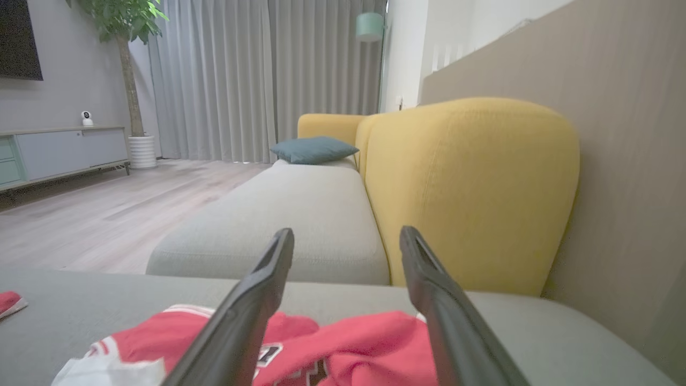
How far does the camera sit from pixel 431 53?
1550 mm

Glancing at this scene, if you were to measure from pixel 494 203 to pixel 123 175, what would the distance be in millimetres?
3360

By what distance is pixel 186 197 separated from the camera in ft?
6.721

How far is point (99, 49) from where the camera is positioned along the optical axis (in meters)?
2.568

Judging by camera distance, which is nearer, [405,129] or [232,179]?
[405,129]

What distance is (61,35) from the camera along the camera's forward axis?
2.162 m

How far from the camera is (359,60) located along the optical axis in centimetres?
332.7

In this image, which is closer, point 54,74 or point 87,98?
point 54,74

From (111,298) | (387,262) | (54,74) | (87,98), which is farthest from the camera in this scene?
(87,98)

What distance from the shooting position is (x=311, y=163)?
1.643 m

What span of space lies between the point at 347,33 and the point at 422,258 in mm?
3870

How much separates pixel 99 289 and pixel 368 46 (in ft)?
12.189

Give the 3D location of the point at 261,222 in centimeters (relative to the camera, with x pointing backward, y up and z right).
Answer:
(-67.6, -1.9, -20.9)

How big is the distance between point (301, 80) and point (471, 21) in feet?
7.818

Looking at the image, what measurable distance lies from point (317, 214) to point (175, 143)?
381.5 cm

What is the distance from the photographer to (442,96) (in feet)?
4.159

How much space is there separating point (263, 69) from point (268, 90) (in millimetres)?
257

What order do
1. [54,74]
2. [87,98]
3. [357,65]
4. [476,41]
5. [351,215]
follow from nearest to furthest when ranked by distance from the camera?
1. [351,215]
2. [476,41]
3. [54,74]
4. [87,98]
5. [357,65]

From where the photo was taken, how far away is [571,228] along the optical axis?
505mm

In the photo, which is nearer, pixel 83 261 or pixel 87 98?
pixel 83 261

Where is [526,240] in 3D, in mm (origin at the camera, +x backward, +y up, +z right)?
(-492, -49, 345)

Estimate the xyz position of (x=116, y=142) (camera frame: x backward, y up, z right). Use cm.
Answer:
(-249.2, 70.3, -220.7)

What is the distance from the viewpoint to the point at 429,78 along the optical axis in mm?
1508
